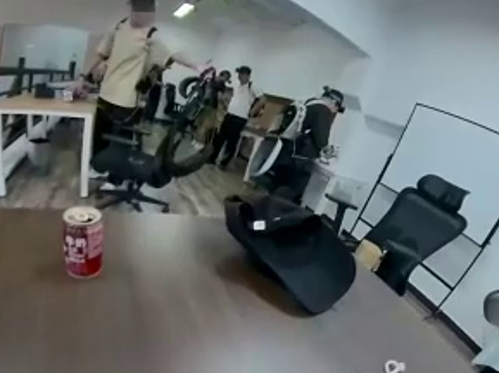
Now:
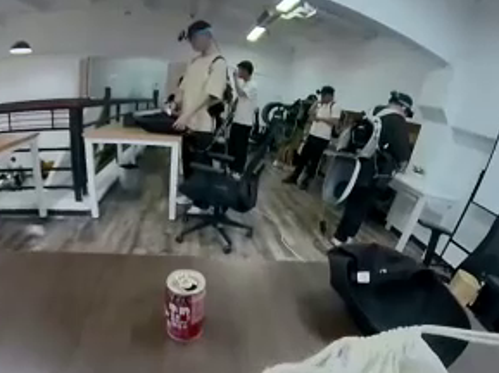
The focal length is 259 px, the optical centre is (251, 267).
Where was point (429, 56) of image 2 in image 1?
[351, 46]
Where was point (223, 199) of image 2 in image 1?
[138, 174]
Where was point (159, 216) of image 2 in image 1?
[70, 193]
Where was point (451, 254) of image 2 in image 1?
[358, 229]
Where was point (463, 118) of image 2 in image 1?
[376, 106]
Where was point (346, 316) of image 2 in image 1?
[246, 262]
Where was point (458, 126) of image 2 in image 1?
[371, 114]
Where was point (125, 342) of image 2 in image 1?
[25, 282]
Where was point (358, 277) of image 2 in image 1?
[254, 225]
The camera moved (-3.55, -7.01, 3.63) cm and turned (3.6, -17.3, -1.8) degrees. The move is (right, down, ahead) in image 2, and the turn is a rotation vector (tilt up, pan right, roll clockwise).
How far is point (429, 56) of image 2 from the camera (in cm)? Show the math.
Same point in image 1: (351, 46)
Lens distortion: too large to triangulate
Estimated depth ≈ 192.2 cm
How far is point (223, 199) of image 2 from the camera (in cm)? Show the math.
Same point in image 1: (138, 174)
Lens distortion: too large to triangulate
Estimated depth ≈ 185.4 cm
